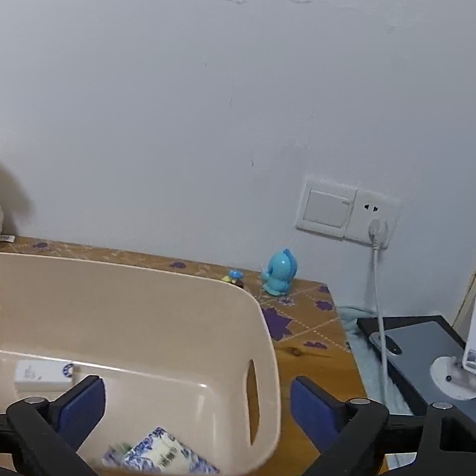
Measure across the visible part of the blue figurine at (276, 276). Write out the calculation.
Actual size ≈ 7.6 cm
Edge pixels: (270, 295), (287, 250)
Size in pixels = √((287 - 270)² + (295 - 250)²) = 48 px
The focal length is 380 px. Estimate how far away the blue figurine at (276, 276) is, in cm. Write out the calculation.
Depth = focal length × actual size / size in pixels = 380 × 7.6 / 48 = 60.2 cm
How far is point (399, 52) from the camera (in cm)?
44.3
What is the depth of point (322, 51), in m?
0.46
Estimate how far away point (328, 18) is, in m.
0.43
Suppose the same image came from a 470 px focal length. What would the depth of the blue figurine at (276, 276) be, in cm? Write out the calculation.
Depth = focal length × actual size / size in pixels = 470 × 7.6 / 48 = 74.4 cm
